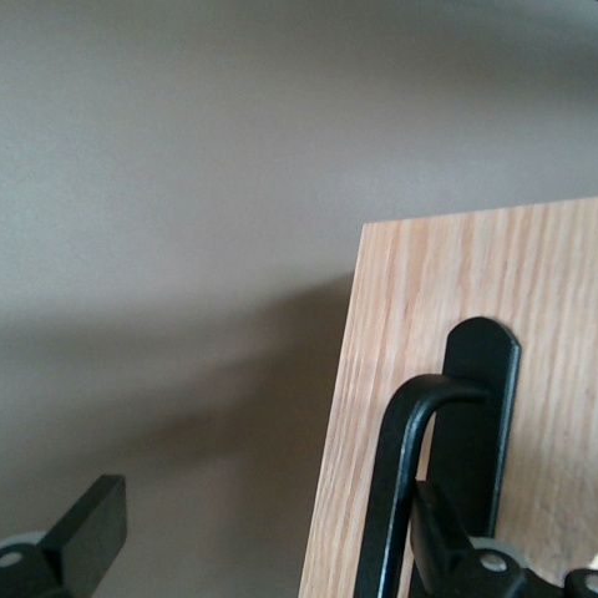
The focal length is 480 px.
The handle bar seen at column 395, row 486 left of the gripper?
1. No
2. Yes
1

